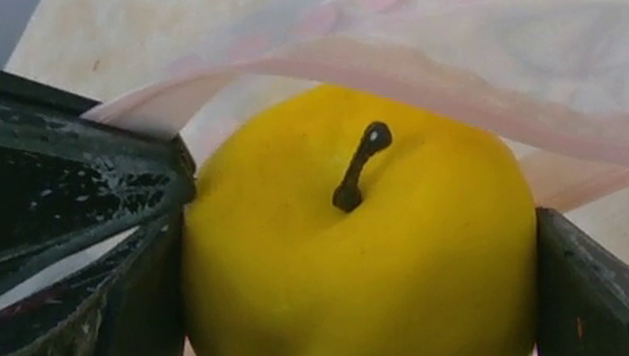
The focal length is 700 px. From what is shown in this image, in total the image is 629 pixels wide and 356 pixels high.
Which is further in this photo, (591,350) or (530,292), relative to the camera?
(530,292)

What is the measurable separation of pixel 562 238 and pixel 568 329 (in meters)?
0.017

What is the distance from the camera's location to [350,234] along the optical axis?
119 mm

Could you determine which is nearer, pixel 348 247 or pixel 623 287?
pixel 623 287

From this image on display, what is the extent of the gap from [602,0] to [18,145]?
244 mm

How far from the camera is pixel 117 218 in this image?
131 mm

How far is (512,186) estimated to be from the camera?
0.125 m

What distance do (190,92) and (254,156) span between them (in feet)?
0.057

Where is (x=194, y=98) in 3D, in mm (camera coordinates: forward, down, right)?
(130, -15, -22)

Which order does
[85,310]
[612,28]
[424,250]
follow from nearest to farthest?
[85,310], [424,250], [612,28]

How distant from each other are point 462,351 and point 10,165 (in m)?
0.080

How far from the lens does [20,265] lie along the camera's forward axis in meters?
0.130

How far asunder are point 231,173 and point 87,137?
2.7cm

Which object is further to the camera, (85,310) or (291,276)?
(291,276)

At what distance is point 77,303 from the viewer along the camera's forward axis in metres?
0.097

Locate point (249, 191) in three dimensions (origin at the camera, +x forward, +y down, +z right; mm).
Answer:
(130, 2, -12)

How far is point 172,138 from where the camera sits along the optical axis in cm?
13.3

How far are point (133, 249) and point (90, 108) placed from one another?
27 mm

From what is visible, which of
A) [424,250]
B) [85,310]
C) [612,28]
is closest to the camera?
[85,310]

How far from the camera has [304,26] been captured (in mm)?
379

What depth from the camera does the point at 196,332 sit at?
128 mm

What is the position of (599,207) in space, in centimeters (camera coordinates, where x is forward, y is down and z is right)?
(26.4, 1.2, 11.2)

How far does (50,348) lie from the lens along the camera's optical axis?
83 millimetres
